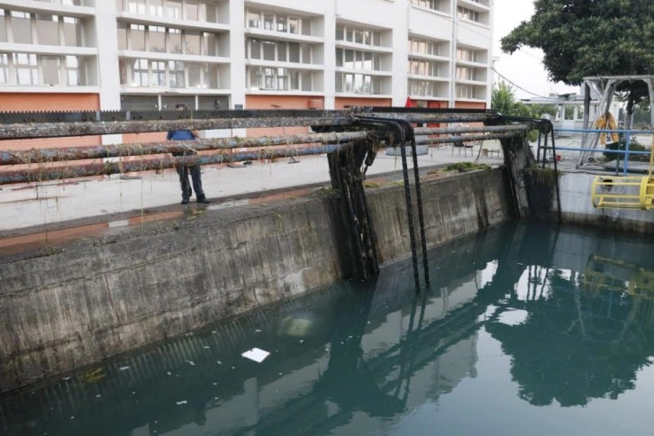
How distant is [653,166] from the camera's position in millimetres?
14625

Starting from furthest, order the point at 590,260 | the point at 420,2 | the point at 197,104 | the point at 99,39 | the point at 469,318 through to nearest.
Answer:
the point at 420,2 → the point at 197,104 → the point at 99,39 → the point at 590,260 → the point at 469,318

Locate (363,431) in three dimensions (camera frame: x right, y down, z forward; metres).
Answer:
(0.38, 2.21, 6.13)

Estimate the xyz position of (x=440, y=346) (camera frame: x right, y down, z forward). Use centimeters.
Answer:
(161, 183, 845)

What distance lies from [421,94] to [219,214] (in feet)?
75.4

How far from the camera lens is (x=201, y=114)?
27.1ft

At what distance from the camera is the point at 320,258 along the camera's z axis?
1000cm

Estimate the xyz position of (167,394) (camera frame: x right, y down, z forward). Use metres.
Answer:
(-1.77, 1.95, 6.55)

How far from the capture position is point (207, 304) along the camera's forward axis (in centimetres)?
805

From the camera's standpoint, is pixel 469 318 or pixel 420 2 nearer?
pixel 469 318

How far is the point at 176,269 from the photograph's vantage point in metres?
7.74

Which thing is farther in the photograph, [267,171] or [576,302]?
[267,171]

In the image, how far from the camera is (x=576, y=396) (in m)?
6.89

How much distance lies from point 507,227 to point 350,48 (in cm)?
1212

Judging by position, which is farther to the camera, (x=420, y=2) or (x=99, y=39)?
(x=420, y=2)

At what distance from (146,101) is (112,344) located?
39.9 feet

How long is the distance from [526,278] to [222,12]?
42.9ft

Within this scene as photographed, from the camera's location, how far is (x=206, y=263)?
8.12 m

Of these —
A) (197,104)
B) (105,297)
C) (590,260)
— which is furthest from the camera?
(197,104)

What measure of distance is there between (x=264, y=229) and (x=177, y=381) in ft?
9.62

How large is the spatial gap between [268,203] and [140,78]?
377 inches

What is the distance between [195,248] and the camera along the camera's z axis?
802 centimetres

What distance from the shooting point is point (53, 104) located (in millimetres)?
15242
